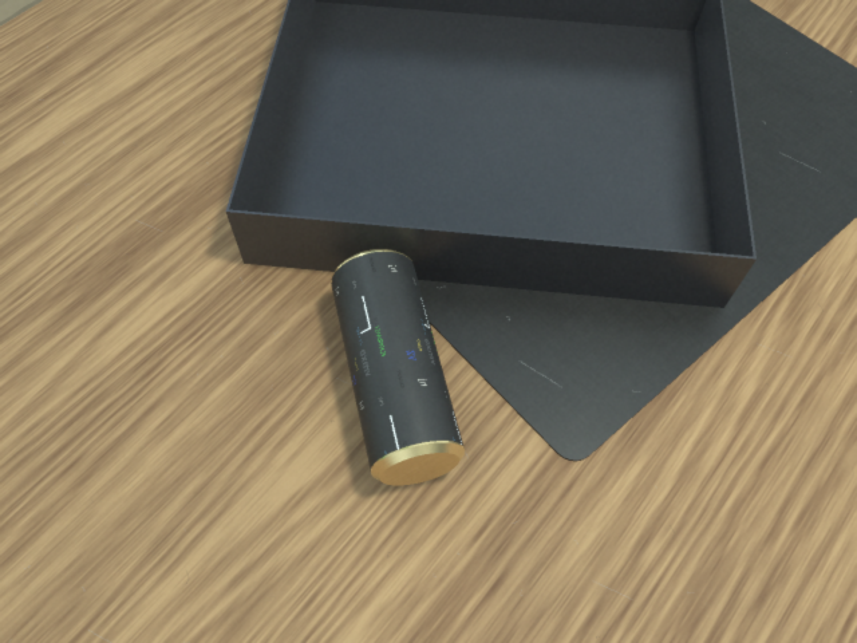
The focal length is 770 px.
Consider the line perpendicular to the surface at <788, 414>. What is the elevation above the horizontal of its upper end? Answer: 90°
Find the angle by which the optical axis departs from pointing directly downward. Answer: 30°
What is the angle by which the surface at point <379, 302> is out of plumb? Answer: 86°
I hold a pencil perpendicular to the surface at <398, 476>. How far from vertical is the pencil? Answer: 90°
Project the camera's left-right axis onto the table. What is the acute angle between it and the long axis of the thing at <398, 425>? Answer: 76°
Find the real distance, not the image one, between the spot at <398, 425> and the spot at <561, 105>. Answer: 12.3 inches
